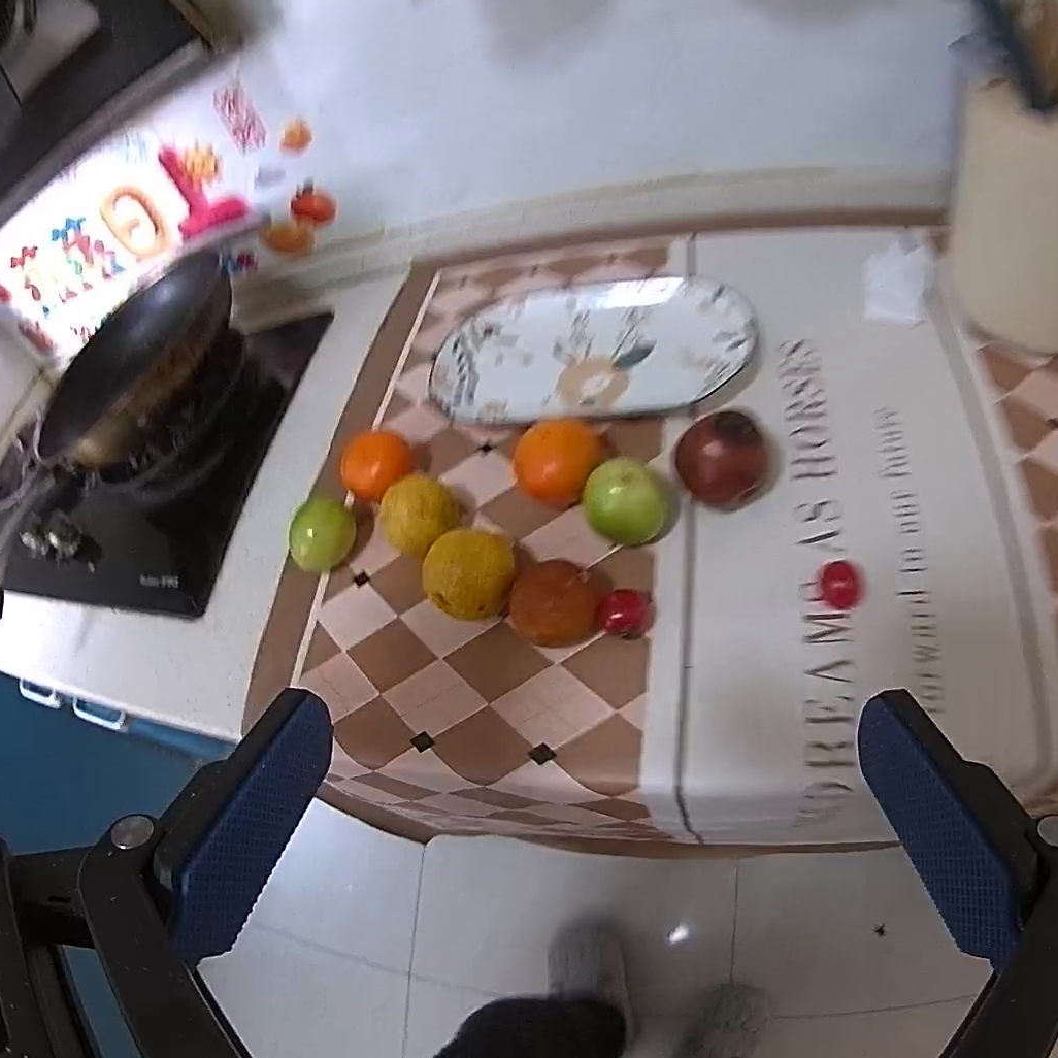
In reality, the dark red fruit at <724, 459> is 65 millimetres wide.
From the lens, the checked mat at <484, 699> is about 401 millimetres away.
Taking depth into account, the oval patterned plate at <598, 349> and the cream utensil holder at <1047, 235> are 390 millimetres apart.
